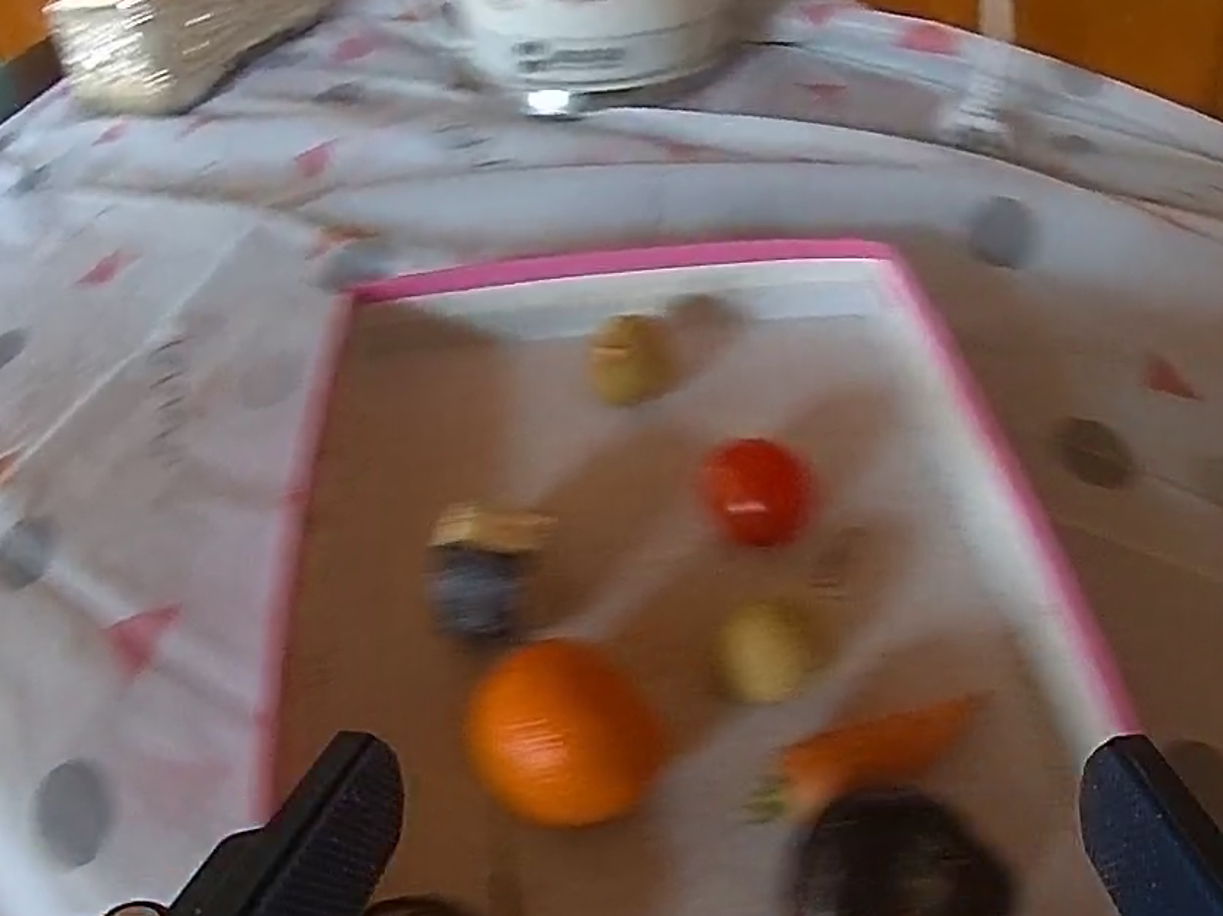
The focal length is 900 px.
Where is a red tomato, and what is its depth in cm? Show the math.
Pixel: (750, 479)
Opposite edges: (700, 492), (811, 492)
Size in the image = 811 - 700 = 111 px
Real size ≈ 3.0 cm
Depth = focal length * real size / size in the image = 900 * 3.0 / 111 = 24.3 cm
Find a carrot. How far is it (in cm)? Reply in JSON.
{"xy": [888, 748], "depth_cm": 19.4}
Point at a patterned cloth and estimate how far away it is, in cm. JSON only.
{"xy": [7, 466], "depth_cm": 25.2}
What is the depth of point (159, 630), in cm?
21.7
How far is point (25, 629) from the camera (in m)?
0.209
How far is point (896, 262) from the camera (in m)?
0.295
